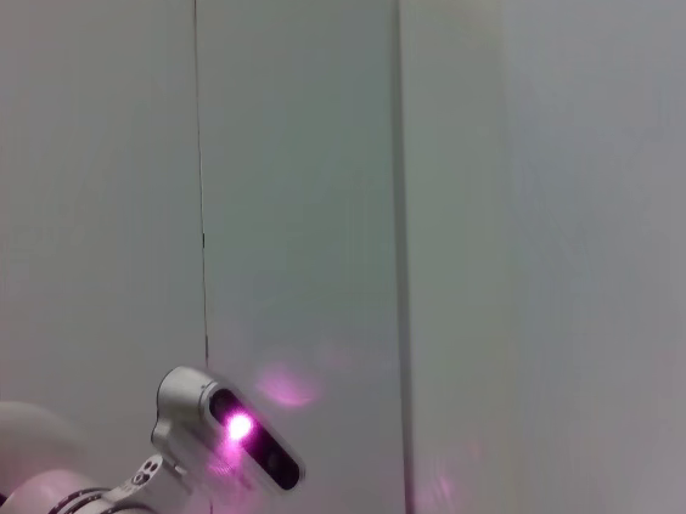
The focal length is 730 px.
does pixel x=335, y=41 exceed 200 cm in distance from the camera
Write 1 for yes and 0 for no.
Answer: 0
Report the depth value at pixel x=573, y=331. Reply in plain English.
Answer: Around 80.4 cm.
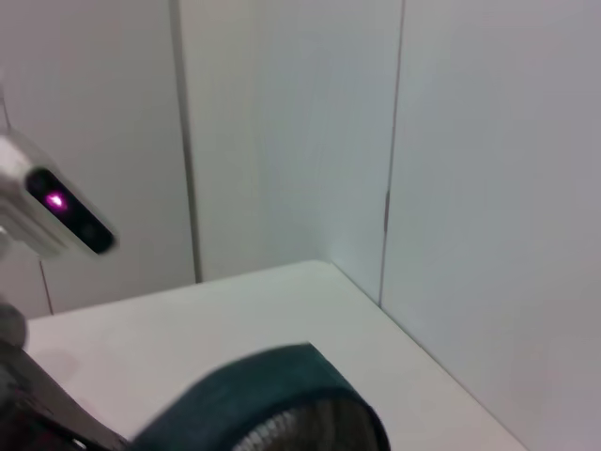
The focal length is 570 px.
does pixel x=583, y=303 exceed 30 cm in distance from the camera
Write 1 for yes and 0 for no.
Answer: 1
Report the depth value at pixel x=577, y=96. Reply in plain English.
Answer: Around 38.4 cm.
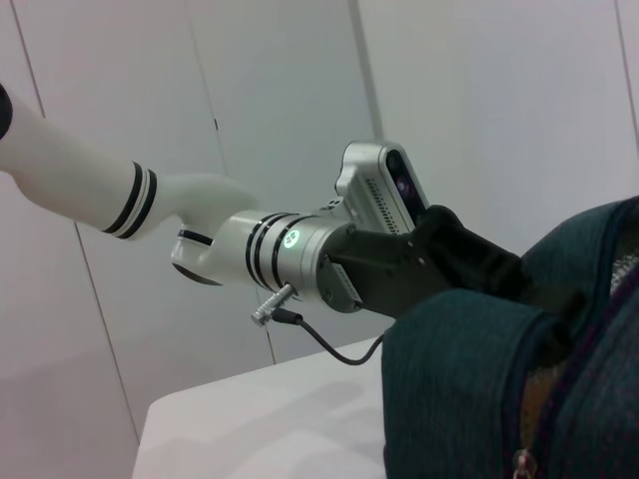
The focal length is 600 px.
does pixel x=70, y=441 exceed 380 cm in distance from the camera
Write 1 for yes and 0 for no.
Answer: 0
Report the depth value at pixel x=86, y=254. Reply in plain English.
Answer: Around 151.7 cm.
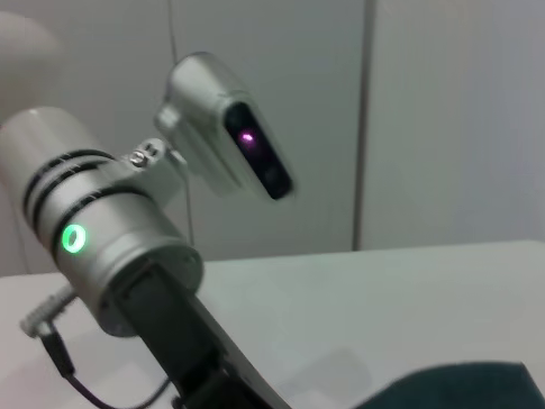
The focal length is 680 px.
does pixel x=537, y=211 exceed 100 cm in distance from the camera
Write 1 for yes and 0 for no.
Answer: 0
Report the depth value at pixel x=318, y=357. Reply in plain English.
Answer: Around 58.1 cm.
